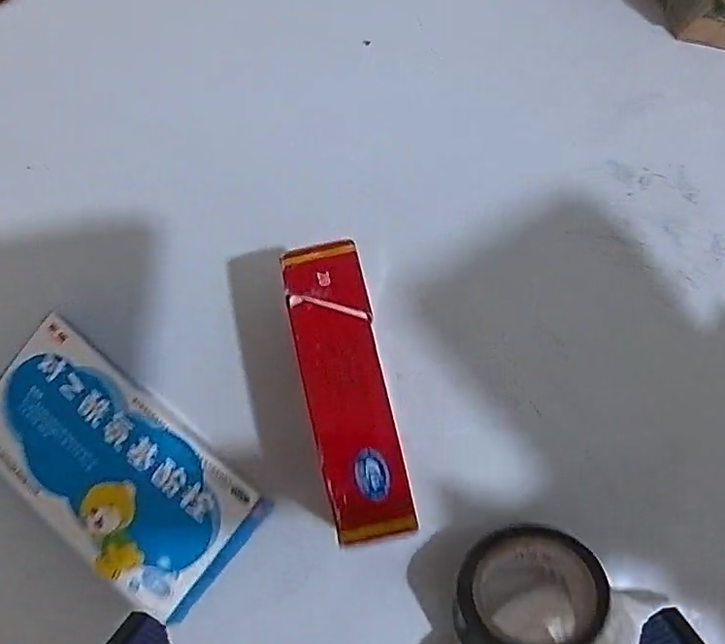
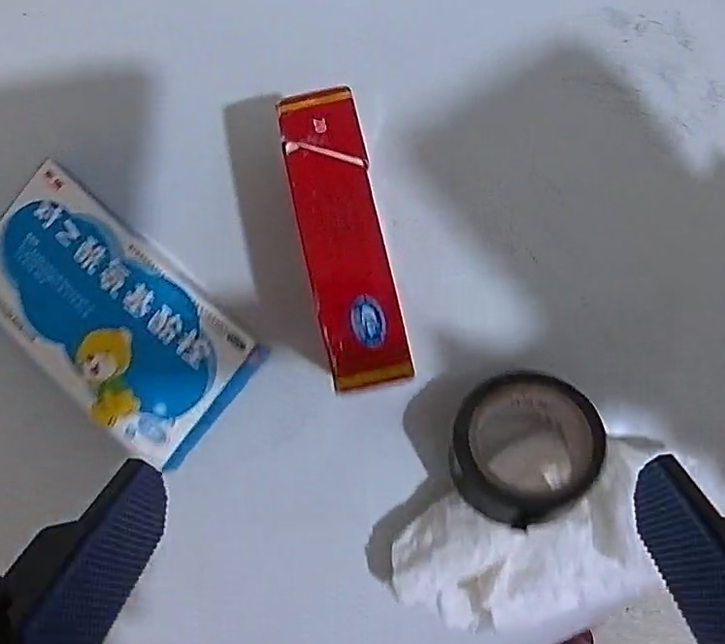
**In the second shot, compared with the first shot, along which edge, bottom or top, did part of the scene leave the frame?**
Top.

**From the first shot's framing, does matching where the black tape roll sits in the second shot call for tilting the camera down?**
Yes.

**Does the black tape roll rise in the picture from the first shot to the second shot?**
Yes.

